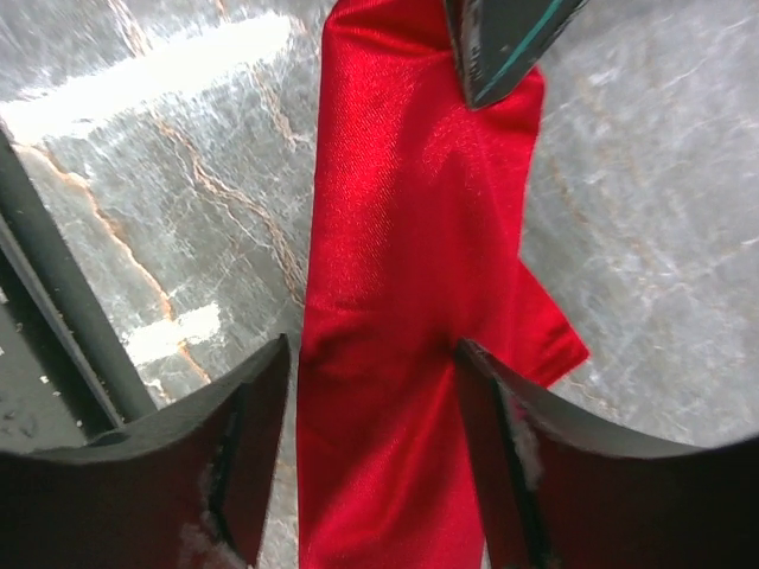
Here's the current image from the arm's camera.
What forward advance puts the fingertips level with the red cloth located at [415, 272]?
1.2 centimeters.
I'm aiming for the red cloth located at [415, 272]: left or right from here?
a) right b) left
a
